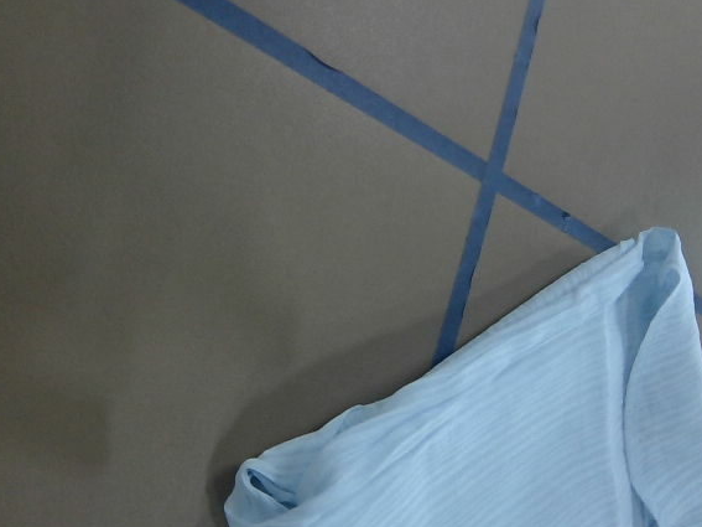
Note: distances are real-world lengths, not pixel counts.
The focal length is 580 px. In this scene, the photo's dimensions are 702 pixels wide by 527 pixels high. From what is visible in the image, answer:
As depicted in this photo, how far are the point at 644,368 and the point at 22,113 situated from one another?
0.295 meters

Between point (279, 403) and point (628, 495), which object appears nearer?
point (279, 403)

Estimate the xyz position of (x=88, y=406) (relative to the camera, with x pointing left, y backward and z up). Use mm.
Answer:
(79, -171, -43)

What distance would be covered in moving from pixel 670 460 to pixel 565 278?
0.399ft

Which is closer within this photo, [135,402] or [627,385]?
[135,402]

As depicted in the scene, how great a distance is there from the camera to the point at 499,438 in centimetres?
24.6

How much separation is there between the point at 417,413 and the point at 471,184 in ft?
0.332

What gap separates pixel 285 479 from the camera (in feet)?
0.644

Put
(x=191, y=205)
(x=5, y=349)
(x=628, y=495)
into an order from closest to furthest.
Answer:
1. (x=5, y=349)
2. (x=191, y=205)
3. (x=628, y=495)

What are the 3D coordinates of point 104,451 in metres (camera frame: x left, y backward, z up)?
(0.075, -0.173, -0.057)

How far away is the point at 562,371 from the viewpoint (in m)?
0.265

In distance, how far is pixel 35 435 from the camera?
16.4 centimetres

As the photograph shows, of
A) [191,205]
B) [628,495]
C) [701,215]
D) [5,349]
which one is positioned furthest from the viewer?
[701,215]

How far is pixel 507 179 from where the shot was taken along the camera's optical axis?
10.36 inches

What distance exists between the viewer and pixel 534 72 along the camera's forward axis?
27.3cm

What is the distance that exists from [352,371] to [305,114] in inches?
3.79

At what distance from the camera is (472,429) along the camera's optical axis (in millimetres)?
236

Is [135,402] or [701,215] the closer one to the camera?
[135,402]

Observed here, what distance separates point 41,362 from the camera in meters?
0.165

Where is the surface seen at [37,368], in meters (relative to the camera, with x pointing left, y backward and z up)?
(0.090, -0.165, -0.030)

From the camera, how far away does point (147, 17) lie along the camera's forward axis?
179mm

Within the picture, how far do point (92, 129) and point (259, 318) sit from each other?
0.080m

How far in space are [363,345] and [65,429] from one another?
104 mm
